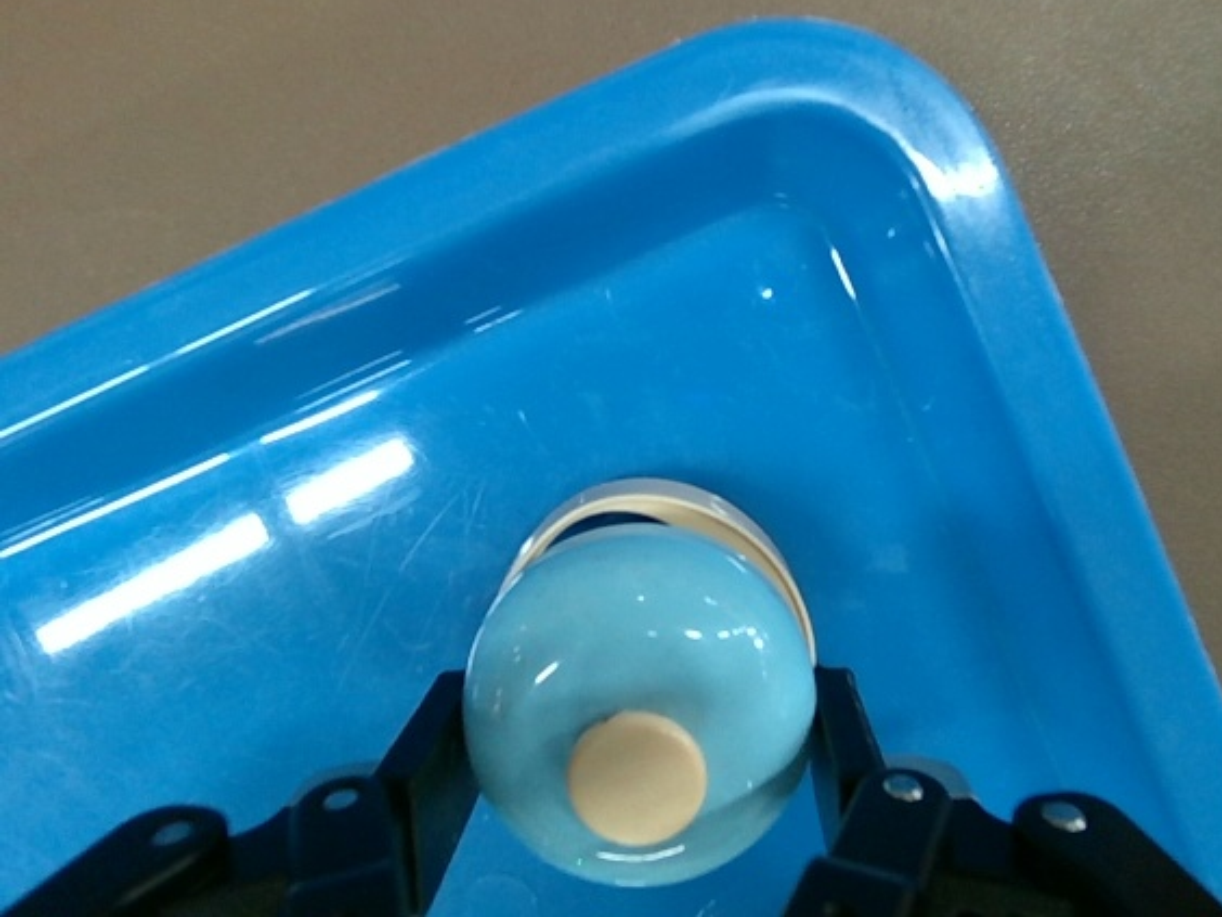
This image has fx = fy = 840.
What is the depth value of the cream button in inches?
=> 4.6
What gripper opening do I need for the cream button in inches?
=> 0.8
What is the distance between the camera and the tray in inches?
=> 6.3
